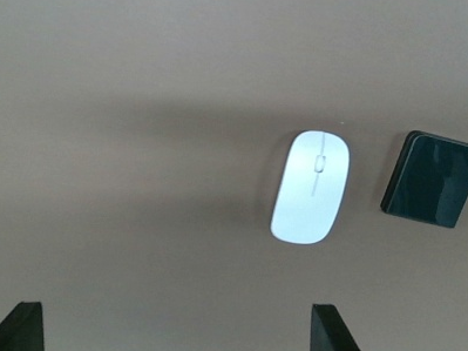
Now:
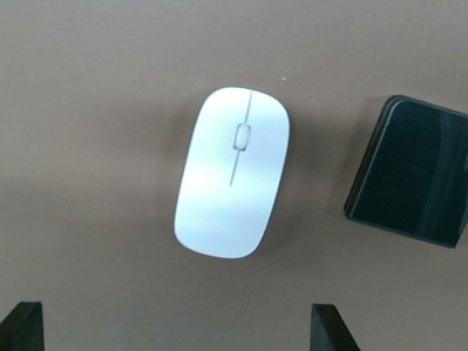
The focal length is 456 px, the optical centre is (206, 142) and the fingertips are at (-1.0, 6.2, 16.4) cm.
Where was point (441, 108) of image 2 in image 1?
[444, 139]
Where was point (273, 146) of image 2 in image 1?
[340, 168]
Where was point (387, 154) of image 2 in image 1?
[411, 170]
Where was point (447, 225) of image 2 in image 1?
[447, 214]
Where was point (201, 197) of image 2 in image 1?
[291, 204]
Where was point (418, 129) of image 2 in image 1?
[430, 155]
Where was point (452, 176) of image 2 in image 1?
[451, 183]
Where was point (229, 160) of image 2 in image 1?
[312, 179]
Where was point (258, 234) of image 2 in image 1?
[328, 226]
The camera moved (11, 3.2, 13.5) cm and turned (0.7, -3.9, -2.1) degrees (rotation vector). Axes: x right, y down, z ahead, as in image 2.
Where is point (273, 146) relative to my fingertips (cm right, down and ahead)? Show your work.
Same point in image 1: (340, 168)
Lens distortion: small
Without the rotation = (340, 168) rotated by (-0.7, 3.9, 2.1) degrees = (373, 180)
Parallax in x = 373 − 273 = 100 px
Pixels from centre = 373 − 206 = 167 px
Depth = (focal length × move right − pixels from centre × move ahead) ÷ parallax = (456 × 11 − 167 × 13.5) ÷ 100 = (5016 − 2254.5) ÷ 100 = 2761.5 ÷ 100 = 27.6 cm
Right of the camera = (x − centre x) × depth ÷ focal length = (273 − 206) × 27.6 ÷ 456 = 4.1 cm
Down from the camera = (y − centre y) × depth ÷ focal length = (146 − 142) × 27.6 ÷ 456 = 0.2 cm
From the fingertips = (right, down, depth) − fingertips = (4.1, 0.2, 27.6) − (-1.0, 6.2, 16.4) = (5.1, -6.0, 11.2) cm
Would closing now pinch that exact spot? no
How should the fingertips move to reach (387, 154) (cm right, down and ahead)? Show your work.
Same point in image 1: (411, 170)
Lens distortion: small
Without the rotation = (411, 170) rotated by (-0.7, 3.9, 2.1) degrees = (448, 185)
Parallax in x = 448 − 387 = 61 px
Pixels from centre = 448 − 206 = 242 px
Depth = (focal length × move right − pixels from centre × move ahead) ÷ parallax = (456 × 11 − 242 × 13.5) ÷ 61 = (5016 − 3267) ÷ 61 = 1749 ÷ 61 = 28.7 cm
Right of the camera = (x − centre x) × depth ÷ focal length = (387 − 206) × 28.7 ÷ 456 = 11.4 cm
Down from the camera = (y − centre y) × depth ÷ focal length = (154 − 142) × 28.7 ÷ 456 = 0.8 cm
From the fingertips = (right, down, depth) − fingertips = (11.4, 0.8, 28.7) − (-1.0, 6.2, 16.4) = (12.4, -5.4, 12.3) cm
Would closing now pinch that exact spot? no
